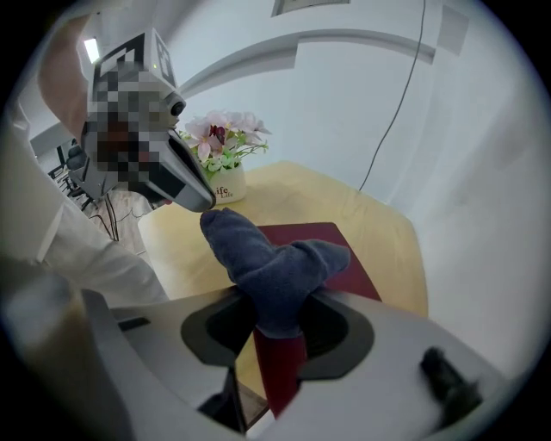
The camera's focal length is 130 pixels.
- Please compute the straight-line distance between the maroon cover @ (358, 281) and the point at (208, 145). In millimetres, please.
- 295 mm
- The point at (208, 145): less than 100 mm from camera? Reply YES or NO.
- NO
- need distance the point at (177, 241) to the point at (394, 233)
In millimetres, please.
- 532 mm
